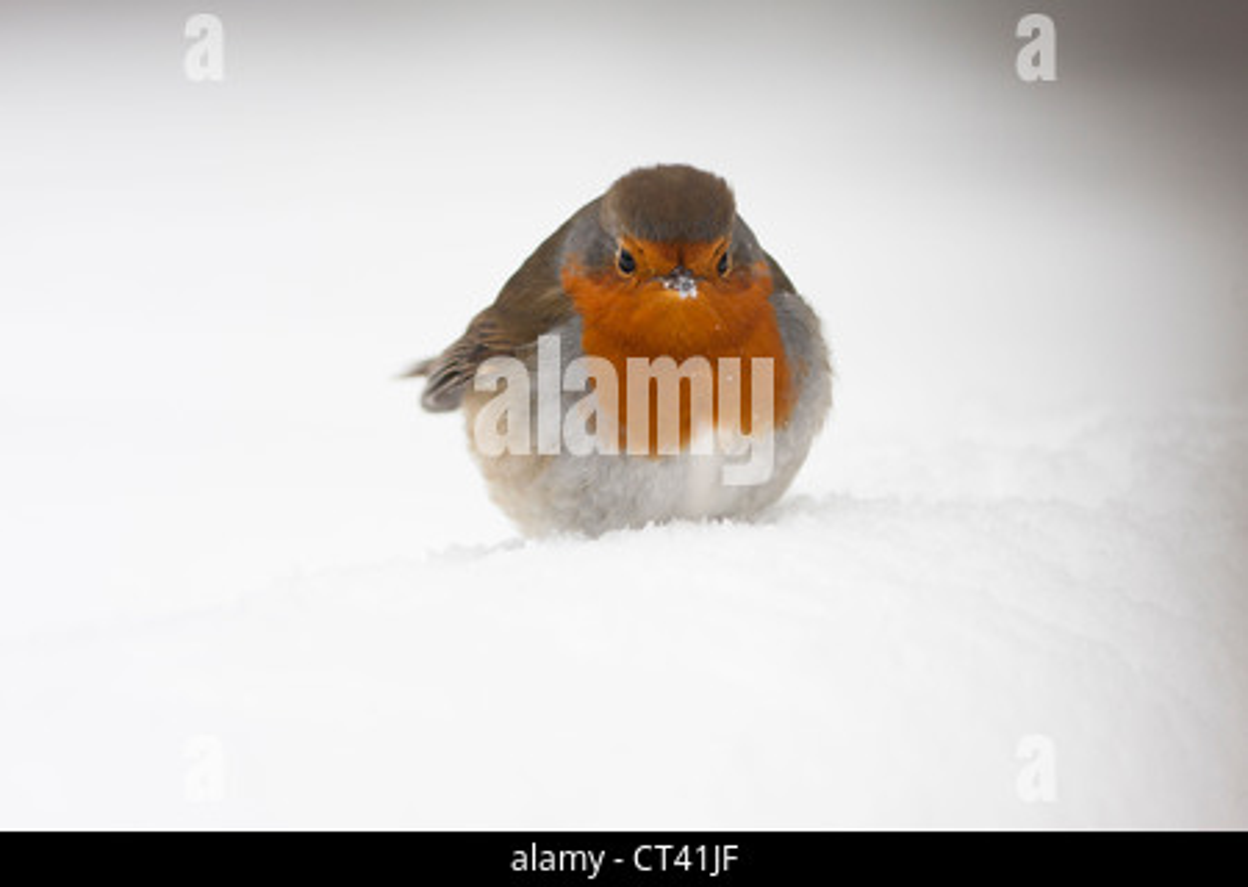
quick check: the bird or the point at column 1080, row 1 closer to cam? Answer: bird
Check: the point at column 691, row 730 nearer than 81 cm to camera? Answer: Yes
I want to know how far the point at column 1080, row 738 is from the camera. (Unit: centimeters) Leave out the unit. Answer: 34.4
Need depth of the point at column 977, row 722 from the camera. (Unit: centimeters) Leave out the unit. Answer: 34.2
